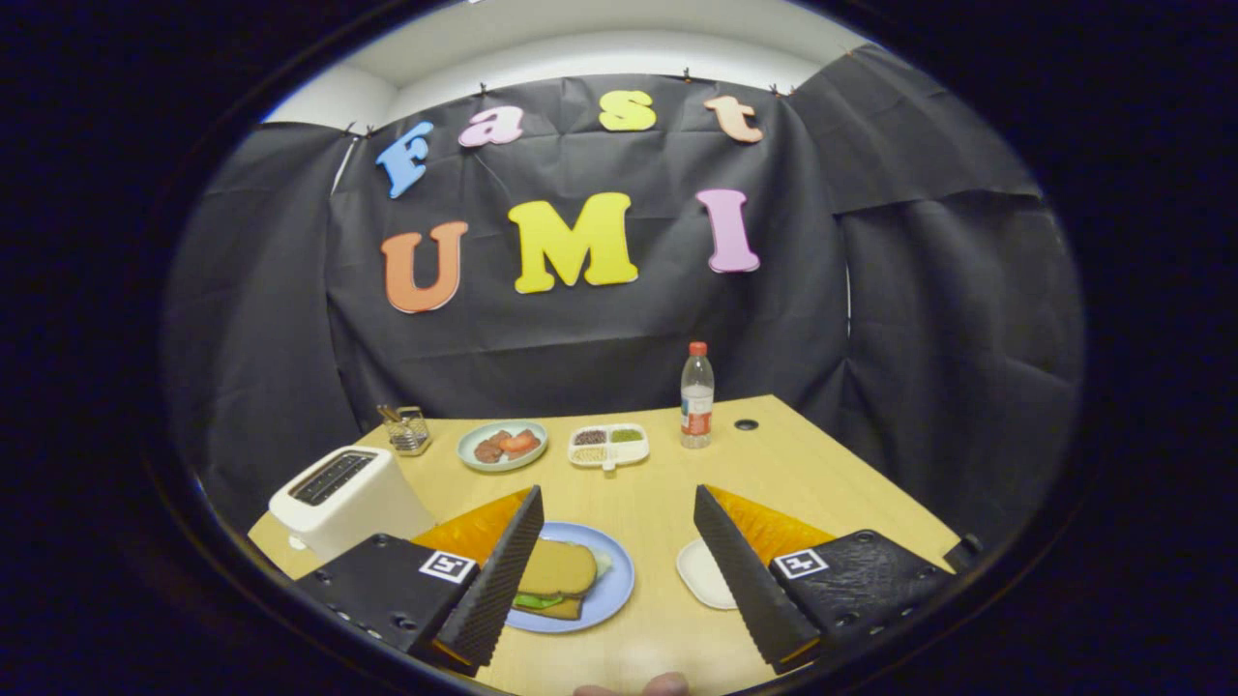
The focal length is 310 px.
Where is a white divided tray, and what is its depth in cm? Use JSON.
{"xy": [607, 455], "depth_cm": 55.6}
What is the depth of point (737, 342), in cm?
93.7
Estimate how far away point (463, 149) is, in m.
0.707
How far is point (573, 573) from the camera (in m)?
0.247
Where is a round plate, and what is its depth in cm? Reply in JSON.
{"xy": [514, 426], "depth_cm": 69.3}
